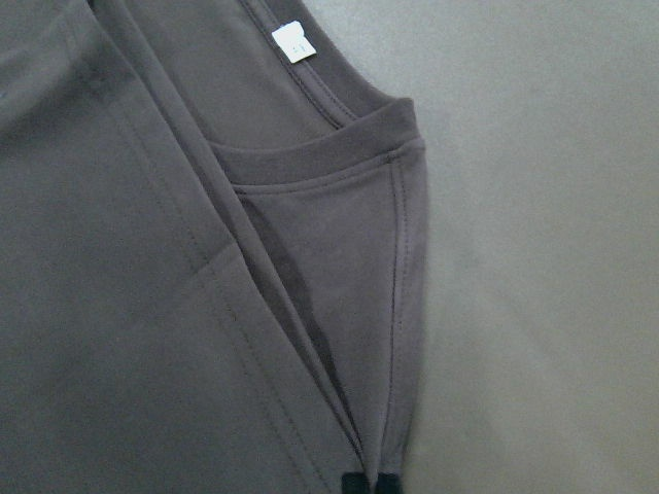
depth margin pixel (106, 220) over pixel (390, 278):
31 mm
